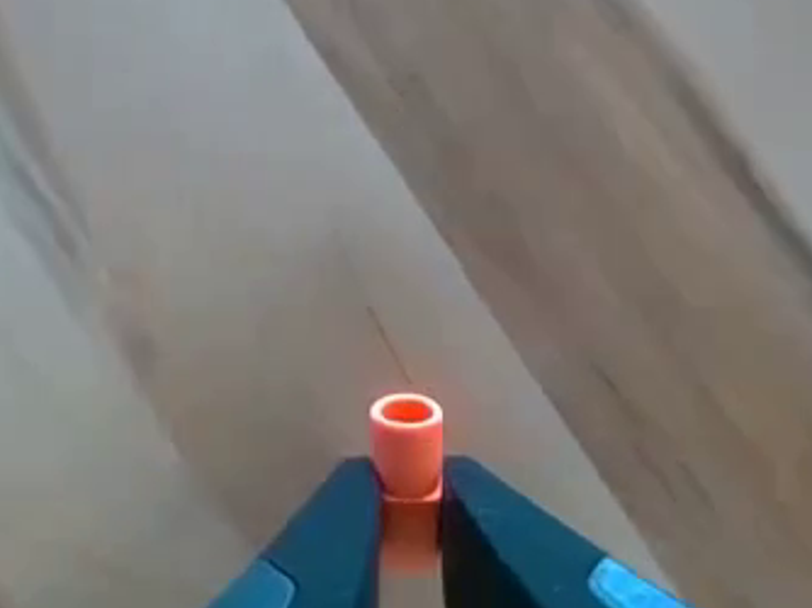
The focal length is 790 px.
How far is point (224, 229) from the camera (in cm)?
11.7
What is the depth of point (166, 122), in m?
0.116
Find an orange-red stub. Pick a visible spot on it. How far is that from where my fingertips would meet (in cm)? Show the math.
Where the fingertips would meet: at (417, 489), depth ≈ 10.9 cm
Orange-red stub: at (404, 414), depth ≈ 10.7 cm
Ahead = object depth - fingertip depth = 10.7 - 10.9 = -0.2 cm
Right of the fingertips ≈ -0.2 cm
Down from the fingertips ≈ -1.0 cm
Total distance = √(ahead² + right² + down²) = √((-0.2)² + (-0.2)² + (-1.0)²) = 1.0 cm
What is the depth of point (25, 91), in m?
0.117
